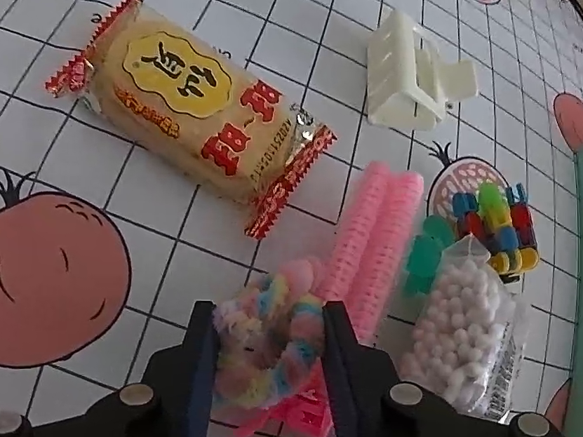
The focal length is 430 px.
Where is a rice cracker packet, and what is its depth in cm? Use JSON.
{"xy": [155, 81], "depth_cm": 14.2}
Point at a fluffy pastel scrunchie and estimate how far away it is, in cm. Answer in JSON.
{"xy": [272, 328], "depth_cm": 11.3}
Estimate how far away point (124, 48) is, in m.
0.141
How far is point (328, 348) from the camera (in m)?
0.106
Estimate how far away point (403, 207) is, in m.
0.153
